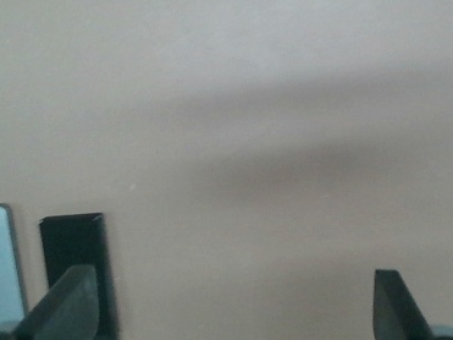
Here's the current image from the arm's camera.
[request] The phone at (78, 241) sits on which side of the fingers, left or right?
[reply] left
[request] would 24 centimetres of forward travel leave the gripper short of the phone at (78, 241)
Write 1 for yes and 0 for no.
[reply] 1
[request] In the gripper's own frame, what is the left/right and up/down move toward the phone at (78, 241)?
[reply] left: 20.1 centimetres / down: 13.0 centimetres
